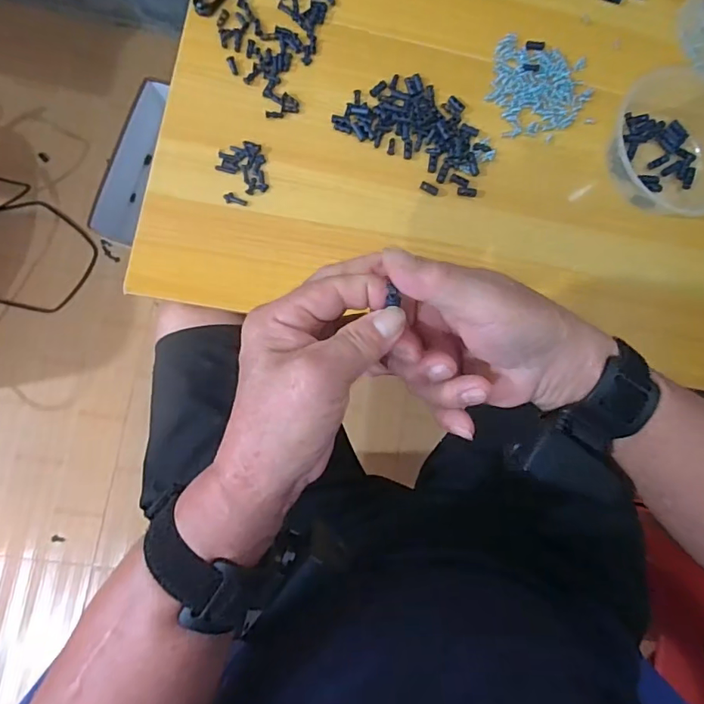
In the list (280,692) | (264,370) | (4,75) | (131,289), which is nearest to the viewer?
(264,370)

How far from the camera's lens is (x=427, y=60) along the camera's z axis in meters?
0.452

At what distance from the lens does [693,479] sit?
260 mm

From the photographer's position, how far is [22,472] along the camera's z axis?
0.912 metres

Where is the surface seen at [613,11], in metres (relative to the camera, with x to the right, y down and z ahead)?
(0.276, -0.359, 0.464)

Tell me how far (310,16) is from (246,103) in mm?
109

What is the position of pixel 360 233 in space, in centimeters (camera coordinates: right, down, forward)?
(0.9, -11.4, 45.0)

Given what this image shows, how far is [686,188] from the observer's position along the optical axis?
18.23 inches

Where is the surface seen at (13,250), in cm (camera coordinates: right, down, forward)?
(-60.7, -18.9, 91.7)

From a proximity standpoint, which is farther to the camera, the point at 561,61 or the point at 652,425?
the point at 561,61

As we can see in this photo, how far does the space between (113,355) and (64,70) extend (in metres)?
0.545

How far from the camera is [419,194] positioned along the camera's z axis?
450 mm

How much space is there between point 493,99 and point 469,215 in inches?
4.75

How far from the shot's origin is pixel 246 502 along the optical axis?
24.1cm

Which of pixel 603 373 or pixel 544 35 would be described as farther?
pixel 544 35

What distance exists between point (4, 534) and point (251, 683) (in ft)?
2.740

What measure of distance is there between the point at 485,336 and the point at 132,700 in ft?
0.775

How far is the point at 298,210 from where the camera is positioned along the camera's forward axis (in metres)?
0.447

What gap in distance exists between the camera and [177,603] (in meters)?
0.247

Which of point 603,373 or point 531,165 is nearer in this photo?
point 603,373

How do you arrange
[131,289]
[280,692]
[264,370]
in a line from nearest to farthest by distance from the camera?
[264,370] → [280,692] → [131,289]

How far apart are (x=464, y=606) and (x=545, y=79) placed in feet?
1.579

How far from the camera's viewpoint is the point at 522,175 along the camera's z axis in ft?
1.489
